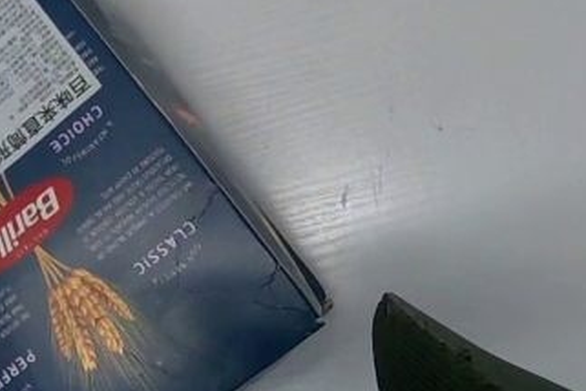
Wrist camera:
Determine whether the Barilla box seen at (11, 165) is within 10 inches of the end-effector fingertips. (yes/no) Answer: Yes
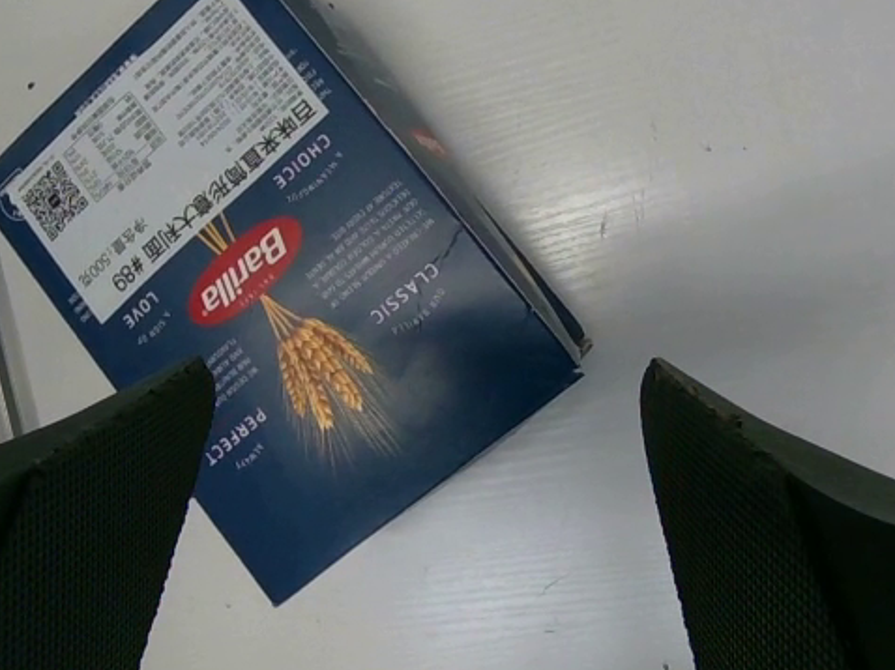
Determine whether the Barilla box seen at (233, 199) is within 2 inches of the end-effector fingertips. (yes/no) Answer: No
